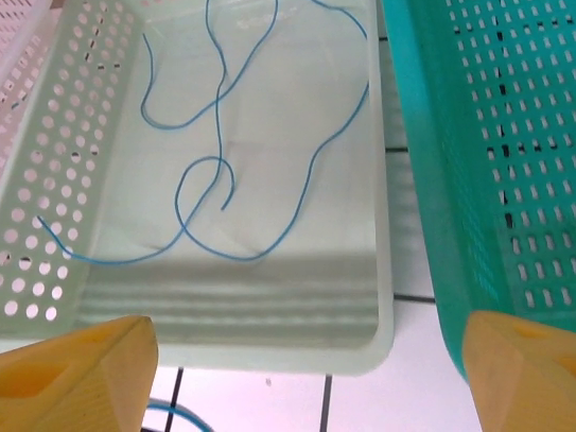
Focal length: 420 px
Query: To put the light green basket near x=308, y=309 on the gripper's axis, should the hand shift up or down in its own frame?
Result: down
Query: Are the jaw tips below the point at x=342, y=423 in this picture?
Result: No.
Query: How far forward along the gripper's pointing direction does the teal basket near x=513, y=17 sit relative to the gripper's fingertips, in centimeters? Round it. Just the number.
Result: 26
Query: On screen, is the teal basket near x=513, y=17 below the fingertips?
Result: No.
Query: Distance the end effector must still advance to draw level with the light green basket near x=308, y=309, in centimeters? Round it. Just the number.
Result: 13
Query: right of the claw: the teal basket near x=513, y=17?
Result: Yes.
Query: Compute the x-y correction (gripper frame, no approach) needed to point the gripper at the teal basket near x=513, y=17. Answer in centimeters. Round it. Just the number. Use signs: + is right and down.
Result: [15, -4]
